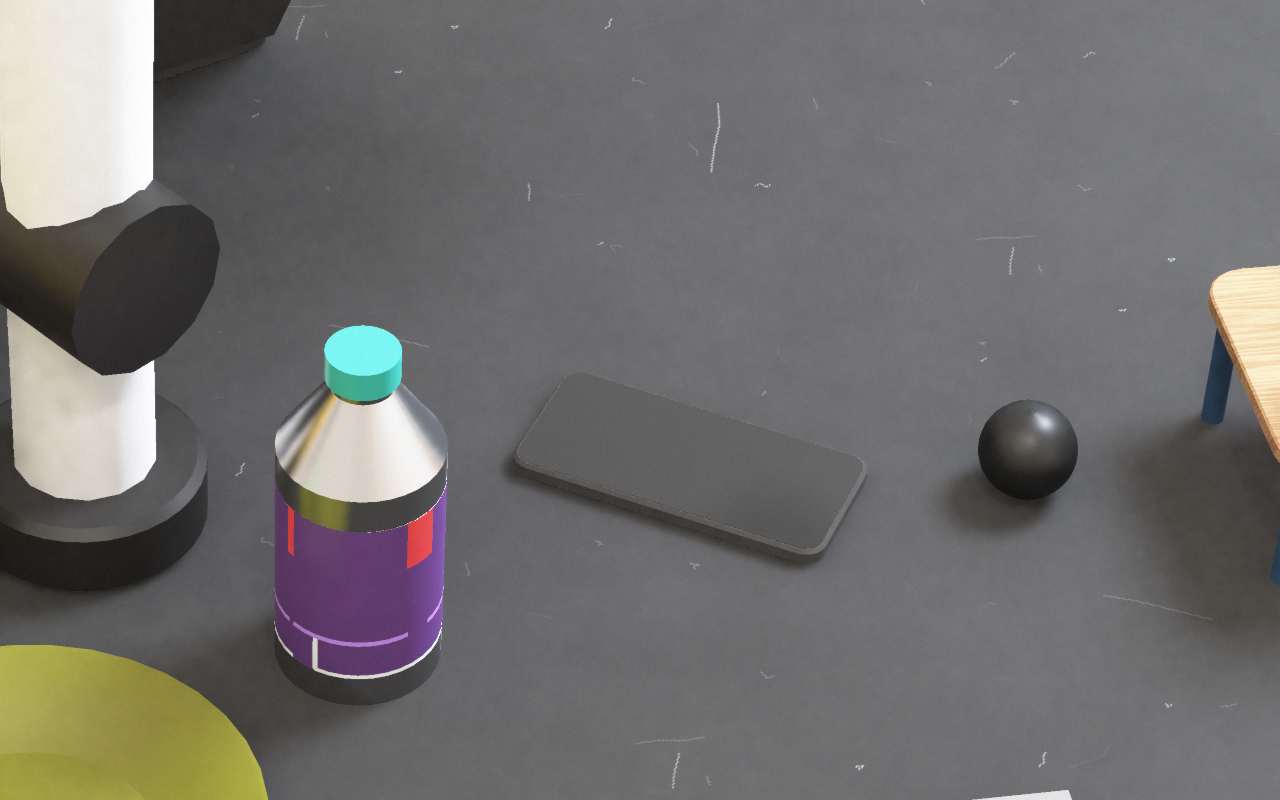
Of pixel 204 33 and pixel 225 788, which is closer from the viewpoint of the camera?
pixel 225 788

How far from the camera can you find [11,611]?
186.4cm

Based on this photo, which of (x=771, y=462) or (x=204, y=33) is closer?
(x=771, y=462)

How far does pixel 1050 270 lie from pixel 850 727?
31.7 centimetres

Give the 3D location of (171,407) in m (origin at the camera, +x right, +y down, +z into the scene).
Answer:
(-0.198, 0.003, 1.913)

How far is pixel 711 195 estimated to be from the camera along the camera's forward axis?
209.9 cm

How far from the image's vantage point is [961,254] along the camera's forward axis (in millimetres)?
2076

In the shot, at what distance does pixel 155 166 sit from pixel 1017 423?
436 mm

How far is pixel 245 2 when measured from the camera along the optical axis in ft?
6.916

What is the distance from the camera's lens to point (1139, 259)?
2.080 meters

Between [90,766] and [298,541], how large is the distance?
0.122 metres

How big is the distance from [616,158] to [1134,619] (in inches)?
14.60

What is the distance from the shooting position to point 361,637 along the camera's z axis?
5.934 feet

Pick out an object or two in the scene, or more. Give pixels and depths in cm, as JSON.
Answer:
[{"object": "ball", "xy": [1028, 449], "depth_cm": 192.1}]

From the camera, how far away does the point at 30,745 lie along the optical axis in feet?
5.904

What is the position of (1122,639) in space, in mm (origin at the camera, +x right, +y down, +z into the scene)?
(201, 100, 1887)

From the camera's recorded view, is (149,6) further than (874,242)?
No

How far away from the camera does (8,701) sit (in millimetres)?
1806
